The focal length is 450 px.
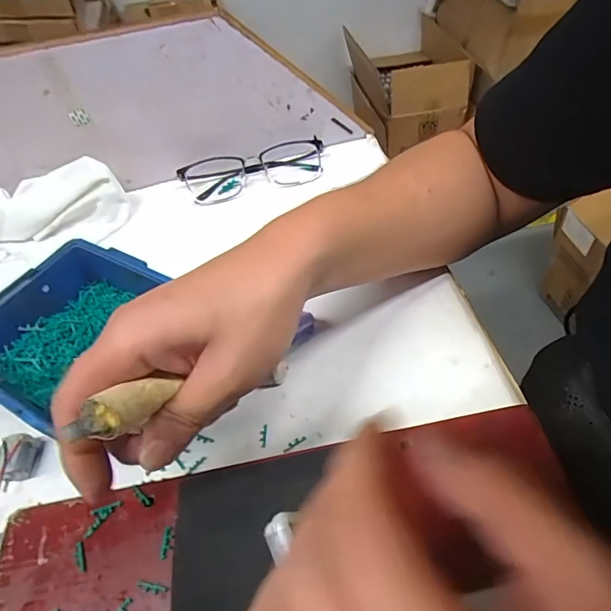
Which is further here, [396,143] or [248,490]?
[396,143]

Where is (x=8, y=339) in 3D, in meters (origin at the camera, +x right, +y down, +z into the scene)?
(-0.194, 0.024, 0.319)

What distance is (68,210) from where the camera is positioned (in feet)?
1.460

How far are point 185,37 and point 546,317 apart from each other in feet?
4.151

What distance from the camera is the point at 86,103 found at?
0.425m

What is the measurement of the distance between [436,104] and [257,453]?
4.924 ft

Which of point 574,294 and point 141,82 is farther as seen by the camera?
point 574,294

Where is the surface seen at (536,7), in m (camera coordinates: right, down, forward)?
(0.657, -0.837, 1.282)

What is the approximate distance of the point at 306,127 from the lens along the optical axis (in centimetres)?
47.3

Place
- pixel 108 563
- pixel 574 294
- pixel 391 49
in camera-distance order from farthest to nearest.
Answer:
pixel 391 49 > pixel 574 294 > pixel 108 563

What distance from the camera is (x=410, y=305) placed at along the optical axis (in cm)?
33.3

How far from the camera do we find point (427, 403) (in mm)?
282

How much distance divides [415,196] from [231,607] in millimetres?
253

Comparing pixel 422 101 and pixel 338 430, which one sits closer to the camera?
pixel 338 430

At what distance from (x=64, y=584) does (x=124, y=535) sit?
3.2 centimetres

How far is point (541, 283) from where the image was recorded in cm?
128.4

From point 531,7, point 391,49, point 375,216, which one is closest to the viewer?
point 375,216

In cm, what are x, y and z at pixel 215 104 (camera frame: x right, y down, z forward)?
(-8.1, -18.4, 44.3)

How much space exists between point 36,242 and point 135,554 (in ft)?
1.089

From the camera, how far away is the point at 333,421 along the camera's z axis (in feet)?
0.928

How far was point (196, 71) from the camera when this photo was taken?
1.376 ft

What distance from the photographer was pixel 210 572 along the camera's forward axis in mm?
212
